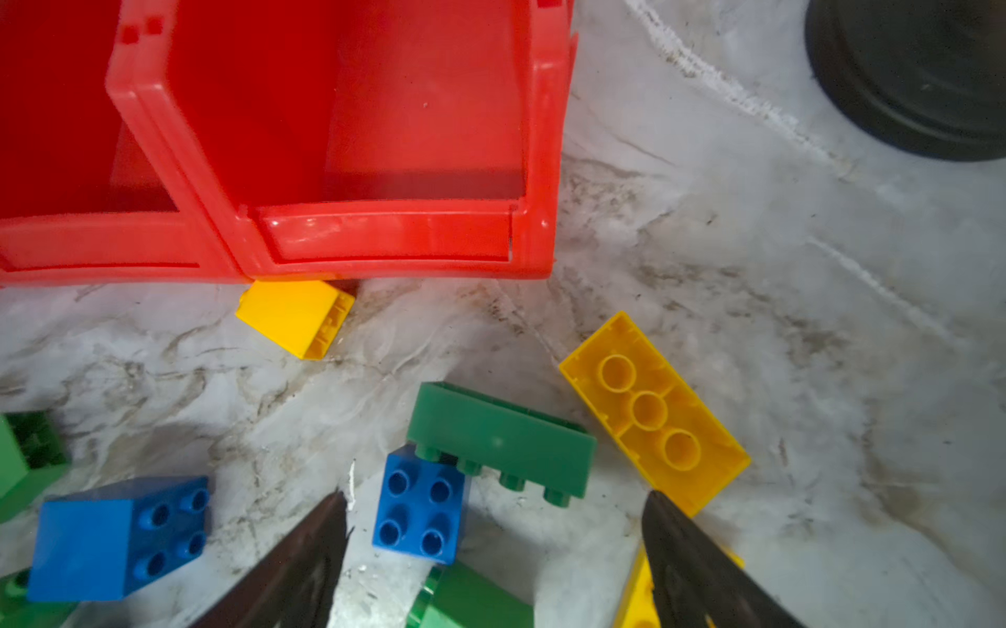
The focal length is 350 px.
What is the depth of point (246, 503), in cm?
15.6
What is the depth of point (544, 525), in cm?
14.3
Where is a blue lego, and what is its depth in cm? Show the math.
Pixel: (421, 505)
Edges: (380, 496), (461, 511)
Size in pixels = √((461 - 380)² + (511 - 496)²) = 82 px
Physical size ≈ 3.1 cm
Distance from the camera = focal length · physical size / size in pixels = 350 · 3.1 / 82 = 13.2 cm
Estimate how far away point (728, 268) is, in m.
0.152
